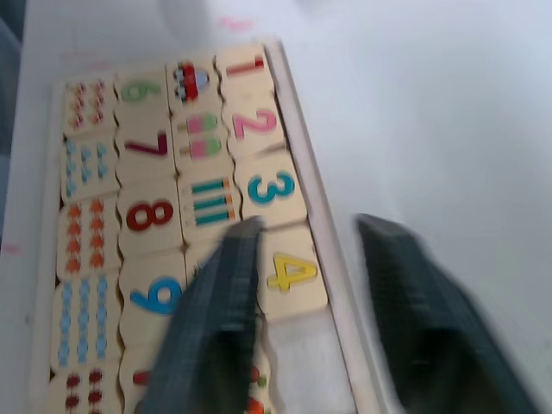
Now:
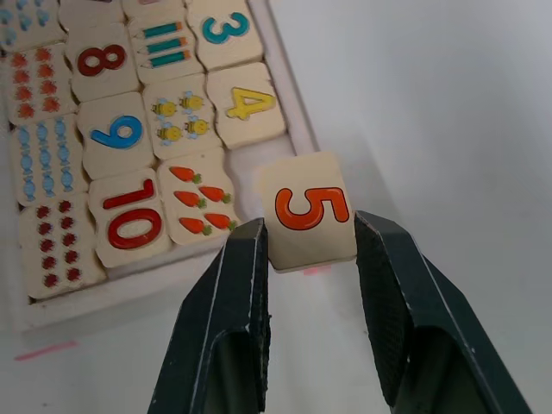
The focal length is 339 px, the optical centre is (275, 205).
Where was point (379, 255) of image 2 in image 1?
on the gripper
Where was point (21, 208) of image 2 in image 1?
[53, 375]
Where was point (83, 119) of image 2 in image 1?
[124, 277]
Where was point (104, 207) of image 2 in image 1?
[135, 382]
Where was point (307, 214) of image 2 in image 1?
out of view
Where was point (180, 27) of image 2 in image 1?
[227, 183]
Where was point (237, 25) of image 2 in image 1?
[283, 185]
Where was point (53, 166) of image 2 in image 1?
[89, 329]
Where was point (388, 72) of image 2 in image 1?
[440, 240]
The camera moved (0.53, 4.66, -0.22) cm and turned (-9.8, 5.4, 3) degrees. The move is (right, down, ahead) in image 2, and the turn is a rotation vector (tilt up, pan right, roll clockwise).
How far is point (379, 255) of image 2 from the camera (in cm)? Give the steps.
In image 1: it moves with the camera, so can't triangulate
Estimated depth: about 7.8 cm
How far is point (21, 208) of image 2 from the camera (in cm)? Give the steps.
In image 1: (53, 375)
Lens distortion: small
With the camera's turn undone = (53, 375) rotated by (9.8, -5.4, -3) degrees = (31, 328)
Parallax in y = 328 - 208 = 120 px
Pixels from centre = 328 - 205 = 123 px
Depth = (focal length * move down - pixels from centre * move ahead) / parallax = (339 * 4.66 - 123 * (-0.22)) / 120 = (1579.74 - (-27.06)) / 120 = 1606.8 / 120 = 13.4 cm
